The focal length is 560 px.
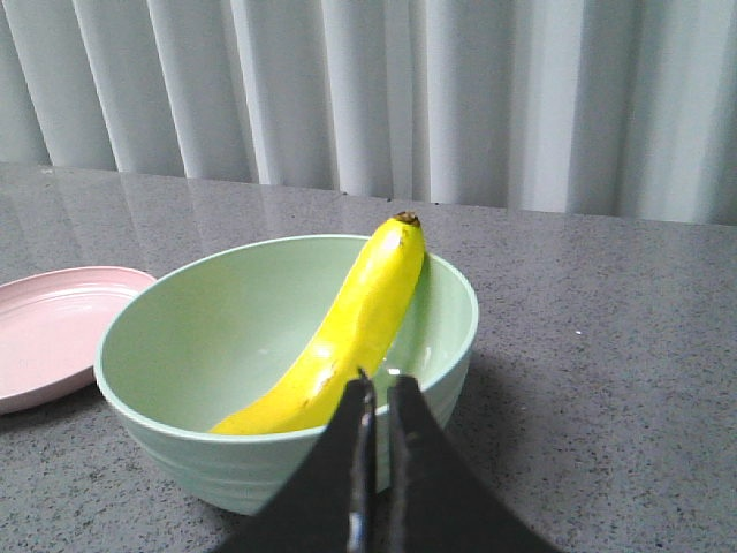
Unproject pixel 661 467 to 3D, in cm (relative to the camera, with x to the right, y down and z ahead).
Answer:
(15.8, 11.1, 31.1)

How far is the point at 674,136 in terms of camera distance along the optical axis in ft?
1.931

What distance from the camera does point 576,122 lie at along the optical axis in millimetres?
614

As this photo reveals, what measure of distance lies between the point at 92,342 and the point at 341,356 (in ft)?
0.825

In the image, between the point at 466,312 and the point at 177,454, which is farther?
the point at 466,312

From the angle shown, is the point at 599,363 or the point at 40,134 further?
the point at 40,134

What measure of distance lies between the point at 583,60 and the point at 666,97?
91 millimetres

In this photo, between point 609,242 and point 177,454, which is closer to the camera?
point 177,454

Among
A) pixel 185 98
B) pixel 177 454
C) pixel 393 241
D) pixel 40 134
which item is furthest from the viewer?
pixel 40 134

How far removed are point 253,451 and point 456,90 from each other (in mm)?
537

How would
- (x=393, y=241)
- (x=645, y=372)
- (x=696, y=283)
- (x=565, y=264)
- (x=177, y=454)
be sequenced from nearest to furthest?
(x=177, y=454), (x=393, y=241), (x=645, y=372), (x=696, y=283), (x=565, y=264)

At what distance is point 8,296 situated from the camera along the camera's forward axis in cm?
51.2

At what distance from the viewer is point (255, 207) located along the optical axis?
74.5cm

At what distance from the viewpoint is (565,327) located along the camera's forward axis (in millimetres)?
441

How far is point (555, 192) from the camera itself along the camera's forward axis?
65.9 cm

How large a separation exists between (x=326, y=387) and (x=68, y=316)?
0.308 meters

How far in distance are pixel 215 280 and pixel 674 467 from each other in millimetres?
293

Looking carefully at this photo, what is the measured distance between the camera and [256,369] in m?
0.379

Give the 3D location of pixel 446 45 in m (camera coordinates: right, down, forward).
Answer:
(0.082, -0.246, 0.636)

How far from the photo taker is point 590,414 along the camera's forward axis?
1.159ft

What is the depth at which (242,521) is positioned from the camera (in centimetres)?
29.6

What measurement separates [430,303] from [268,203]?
18.22 inches

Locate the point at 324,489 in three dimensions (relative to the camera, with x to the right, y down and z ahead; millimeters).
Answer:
(-6, 30, 75)
